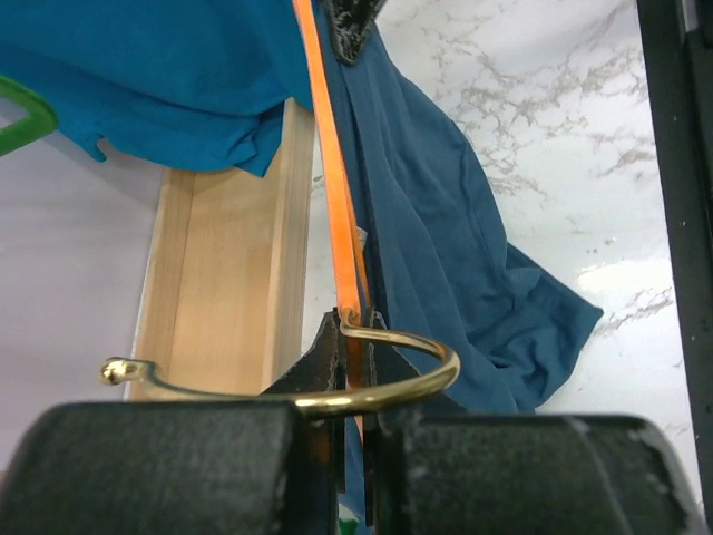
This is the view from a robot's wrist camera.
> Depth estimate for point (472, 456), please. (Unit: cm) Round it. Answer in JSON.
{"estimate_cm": 3}
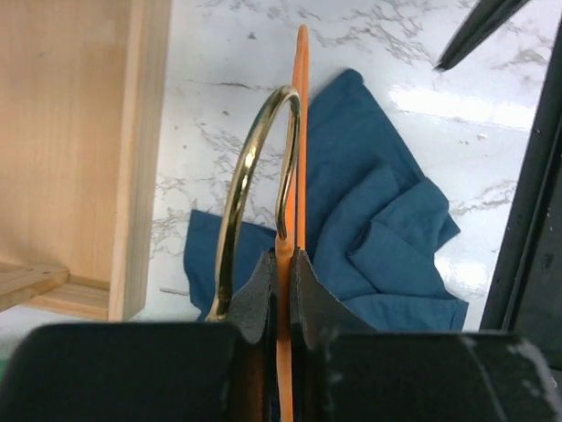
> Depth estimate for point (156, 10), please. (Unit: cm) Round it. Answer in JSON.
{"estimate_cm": 36}
